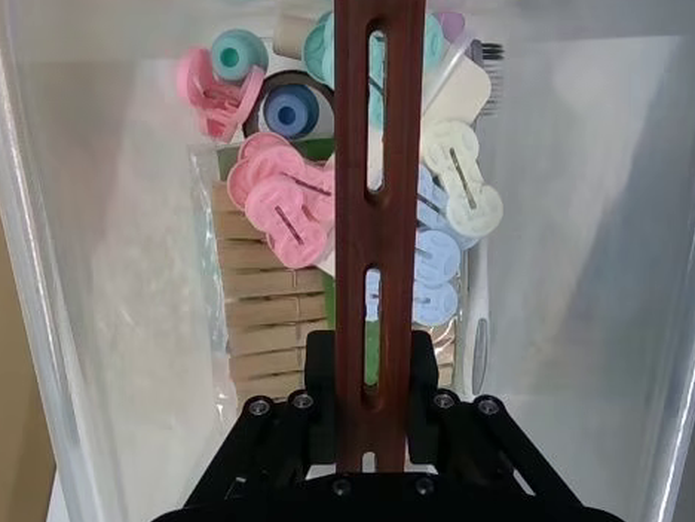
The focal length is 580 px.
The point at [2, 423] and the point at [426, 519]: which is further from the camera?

the point at [2, 423]

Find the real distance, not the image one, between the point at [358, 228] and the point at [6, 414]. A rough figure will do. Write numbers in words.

fifteen inches

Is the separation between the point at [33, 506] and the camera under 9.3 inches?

no

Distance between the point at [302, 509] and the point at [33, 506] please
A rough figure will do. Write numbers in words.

sixteen inches

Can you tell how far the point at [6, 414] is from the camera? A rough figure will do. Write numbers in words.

sixteen inches

